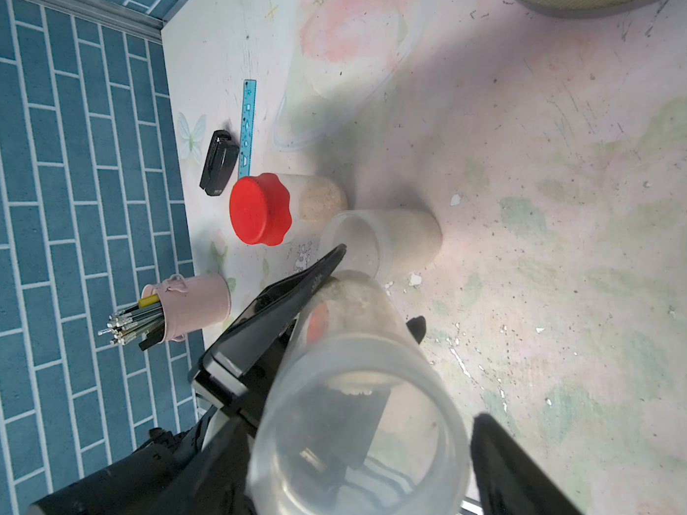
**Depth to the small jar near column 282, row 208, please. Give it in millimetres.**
Approx. 336 millimetres

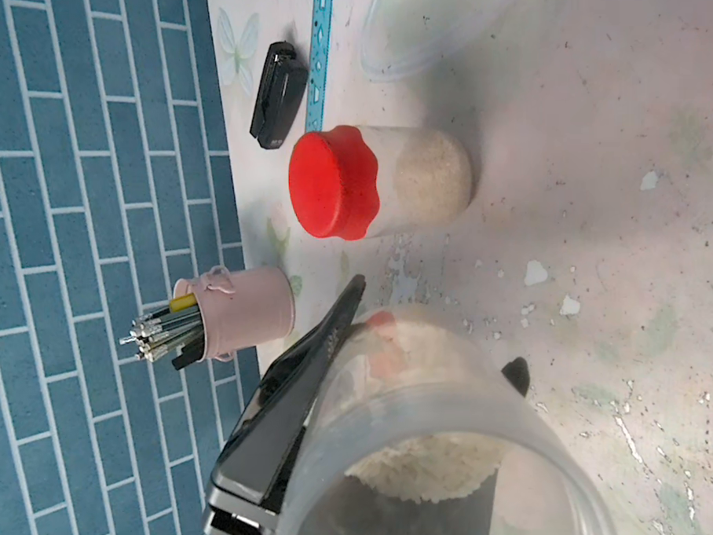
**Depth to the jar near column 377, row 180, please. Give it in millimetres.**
Approx. 351 millimetres

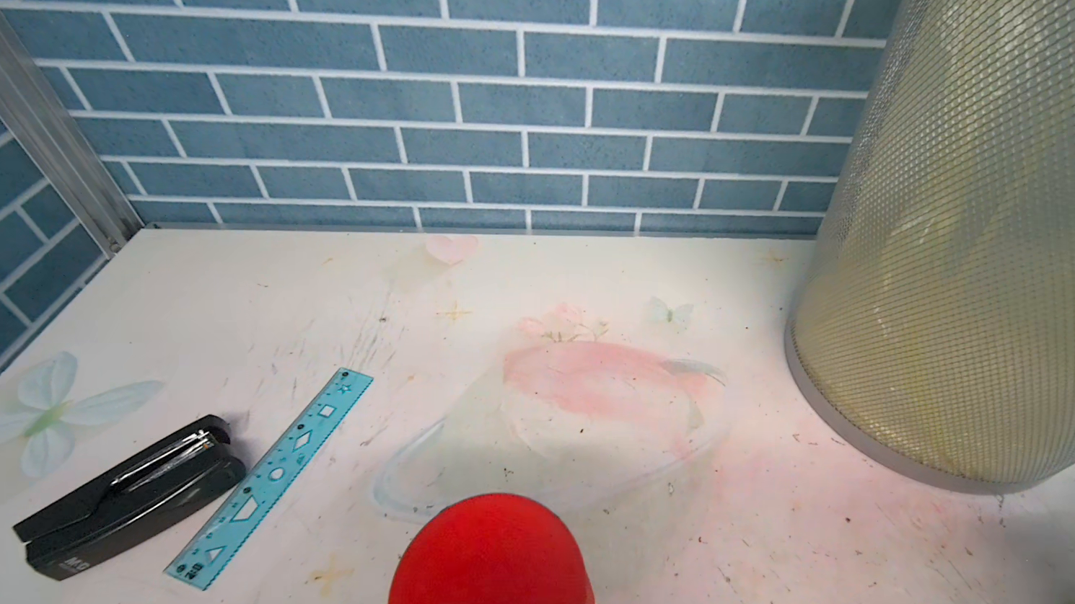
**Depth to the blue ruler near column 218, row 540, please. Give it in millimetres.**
Approx. 291 millimetres

